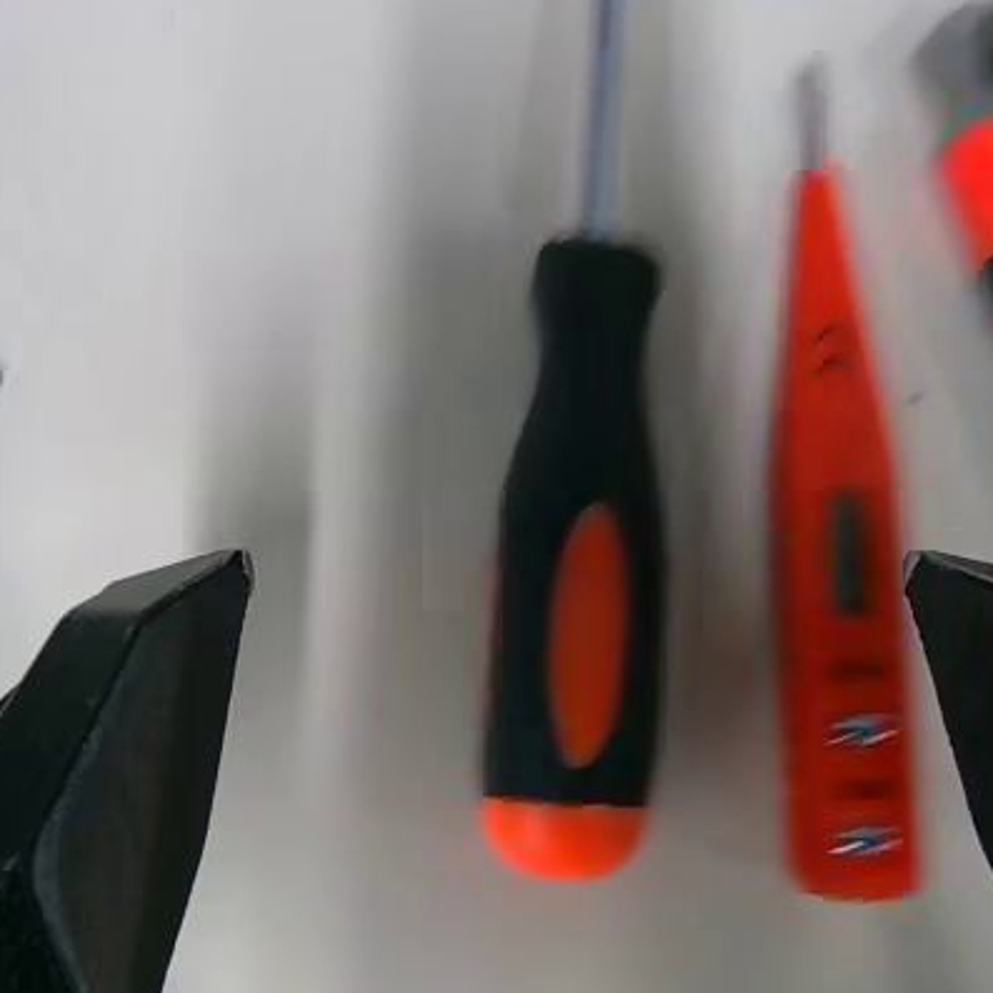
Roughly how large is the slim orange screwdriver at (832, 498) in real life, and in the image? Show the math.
Actual span ≈ 11.4 cm
Edges: (809, 69), (855, 898)
Span in pixels = √((855 − 809)² + (898 − 69)²) = 830 px
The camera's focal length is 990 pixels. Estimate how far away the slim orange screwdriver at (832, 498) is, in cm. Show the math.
Distance from the camera = focal length × actual span ÷ span in pixels = 990 × 11.4 ÷ 830 = 13.6 cm
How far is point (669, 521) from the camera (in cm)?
13.3
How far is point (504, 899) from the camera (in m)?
0.12
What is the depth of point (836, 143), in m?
0.14
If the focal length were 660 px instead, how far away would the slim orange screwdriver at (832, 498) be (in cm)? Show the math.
Distance from the camera = focal length × actual span ÷ span in pixels = 660 × 11.4 ÷ 830 = 9.1 cm
